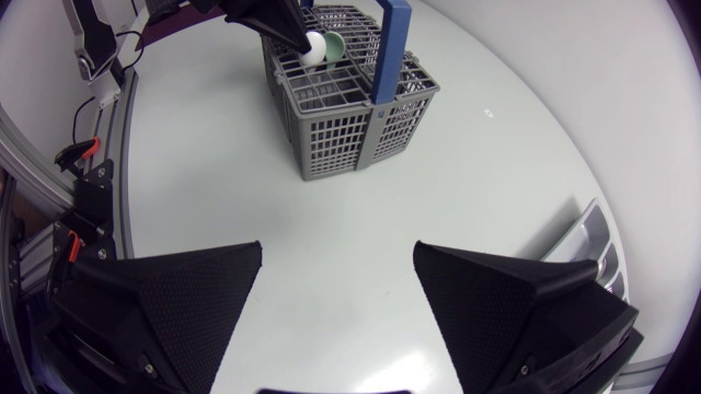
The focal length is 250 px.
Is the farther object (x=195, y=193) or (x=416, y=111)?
(x=195, y=193)

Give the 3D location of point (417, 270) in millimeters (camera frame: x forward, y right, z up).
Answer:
(108, 36, -40)

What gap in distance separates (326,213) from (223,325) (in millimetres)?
214

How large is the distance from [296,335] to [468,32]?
0.849 meters

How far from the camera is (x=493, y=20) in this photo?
48.8cm

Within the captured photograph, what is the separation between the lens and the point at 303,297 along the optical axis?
23.5 cm

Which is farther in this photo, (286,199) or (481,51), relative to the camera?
(481,51)

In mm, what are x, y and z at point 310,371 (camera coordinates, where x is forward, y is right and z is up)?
(198, -30, -188)

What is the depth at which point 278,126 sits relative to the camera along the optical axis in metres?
0.333

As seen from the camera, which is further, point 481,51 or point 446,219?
point 481,51

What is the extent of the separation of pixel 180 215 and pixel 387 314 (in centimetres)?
26.6

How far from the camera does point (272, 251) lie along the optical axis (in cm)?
25.4

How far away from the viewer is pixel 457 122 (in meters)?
0.375

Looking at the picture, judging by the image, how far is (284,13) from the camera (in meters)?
0.173

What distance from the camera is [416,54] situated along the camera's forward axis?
462 millimetres

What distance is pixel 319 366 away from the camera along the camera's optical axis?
0.201 meters

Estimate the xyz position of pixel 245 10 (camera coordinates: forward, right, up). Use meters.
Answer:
(0.161, -0.080, 0.147)

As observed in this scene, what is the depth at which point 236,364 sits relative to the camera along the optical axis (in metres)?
0.190

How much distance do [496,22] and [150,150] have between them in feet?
2.791

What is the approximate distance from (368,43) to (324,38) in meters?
0.067

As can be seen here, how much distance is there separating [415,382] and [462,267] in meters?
0.226

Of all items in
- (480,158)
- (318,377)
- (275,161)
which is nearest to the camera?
(318,377)

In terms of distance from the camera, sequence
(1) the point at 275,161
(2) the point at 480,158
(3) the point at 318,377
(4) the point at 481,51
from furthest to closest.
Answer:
(4) the point at 481,51
(2) the point at 480,158
(1) the point at 275,161
(3) the point at 318,377
